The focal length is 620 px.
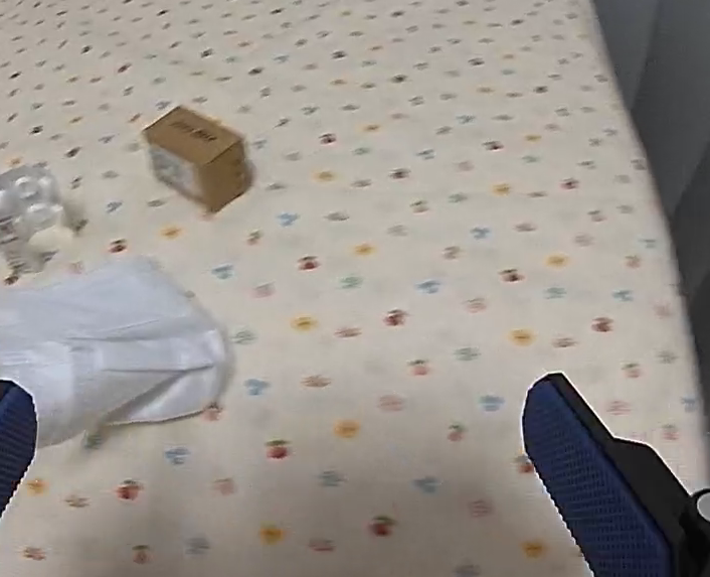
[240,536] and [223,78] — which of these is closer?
[240,536]

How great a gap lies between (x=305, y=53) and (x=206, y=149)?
0.15 metres

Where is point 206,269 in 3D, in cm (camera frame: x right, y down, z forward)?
(-6.6, -0.8, 26.9)

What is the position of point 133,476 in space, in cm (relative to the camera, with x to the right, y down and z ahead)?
(-7.8, 7.0, 20.8)

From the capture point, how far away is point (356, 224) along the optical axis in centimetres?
28.8

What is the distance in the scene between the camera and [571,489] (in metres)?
0.10

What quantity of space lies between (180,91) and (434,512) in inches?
10.99

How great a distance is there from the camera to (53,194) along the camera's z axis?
0.26 metres

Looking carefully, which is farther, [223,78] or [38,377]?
[223,78]

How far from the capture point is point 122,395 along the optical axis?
194 mm

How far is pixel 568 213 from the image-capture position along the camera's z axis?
294mm

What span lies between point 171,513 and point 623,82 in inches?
24.88

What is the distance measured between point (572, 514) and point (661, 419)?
15.8cm

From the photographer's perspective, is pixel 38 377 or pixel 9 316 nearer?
pixel 38 377

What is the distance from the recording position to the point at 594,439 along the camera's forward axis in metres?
0.09

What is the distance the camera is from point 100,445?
214 mm

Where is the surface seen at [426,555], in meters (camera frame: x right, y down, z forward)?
(0.026, 0.091, 0.196)

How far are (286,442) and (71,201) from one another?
17.2 centimetres

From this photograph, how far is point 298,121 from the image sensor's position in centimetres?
33.6

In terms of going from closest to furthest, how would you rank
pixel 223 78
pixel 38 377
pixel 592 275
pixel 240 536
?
pixel 38 377 < pixel 240 536 < pixel 592 275 < pixel 223 78

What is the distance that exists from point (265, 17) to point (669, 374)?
13.82 inches

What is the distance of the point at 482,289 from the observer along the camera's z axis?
26.6cm

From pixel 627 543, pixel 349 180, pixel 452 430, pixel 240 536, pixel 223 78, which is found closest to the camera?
pixel 627 543
